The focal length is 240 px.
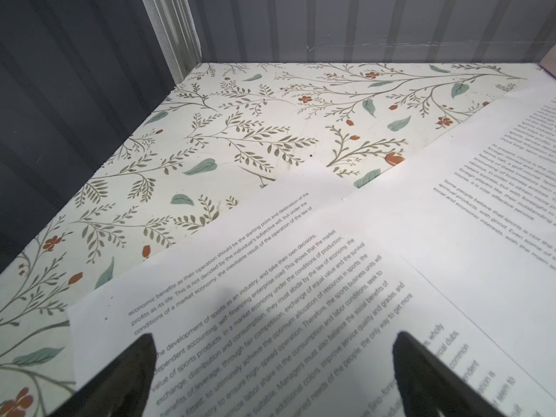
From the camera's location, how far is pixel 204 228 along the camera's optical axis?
0.185 meters

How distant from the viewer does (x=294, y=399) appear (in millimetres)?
118

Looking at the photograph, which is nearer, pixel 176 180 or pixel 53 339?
pixel 53 339

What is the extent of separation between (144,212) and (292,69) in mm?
261

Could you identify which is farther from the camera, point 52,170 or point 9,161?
point 52,170

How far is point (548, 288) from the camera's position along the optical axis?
0.137 m

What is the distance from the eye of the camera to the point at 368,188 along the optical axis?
0.194 meters

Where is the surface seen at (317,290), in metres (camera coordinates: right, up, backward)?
(0.024, -0.047, -0.149)

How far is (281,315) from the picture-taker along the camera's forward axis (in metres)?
0.142

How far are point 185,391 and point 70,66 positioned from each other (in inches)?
12.38

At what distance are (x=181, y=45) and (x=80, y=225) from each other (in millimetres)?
320

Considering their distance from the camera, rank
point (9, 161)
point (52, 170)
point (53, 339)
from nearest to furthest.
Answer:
point (53, 339) < point (9, 161) < point (52, 170)

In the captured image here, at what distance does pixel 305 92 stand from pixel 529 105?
22.0cm

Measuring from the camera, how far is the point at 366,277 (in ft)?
0.495

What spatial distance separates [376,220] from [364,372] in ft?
0.301

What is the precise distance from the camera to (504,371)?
11.7cm

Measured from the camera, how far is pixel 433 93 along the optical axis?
26.4cm

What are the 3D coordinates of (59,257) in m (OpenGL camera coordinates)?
(-0.169, -0.036, -0.182)

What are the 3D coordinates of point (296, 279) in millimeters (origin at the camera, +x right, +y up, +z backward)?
(12, -43, -154)

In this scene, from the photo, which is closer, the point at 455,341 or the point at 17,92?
the point at 455,341

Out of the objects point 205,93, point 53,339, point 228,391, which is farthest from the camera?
point 205,93

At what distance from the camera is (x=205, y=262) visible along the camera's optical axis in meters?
0.167

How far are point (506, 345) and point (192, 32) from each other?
49.6 centimetres
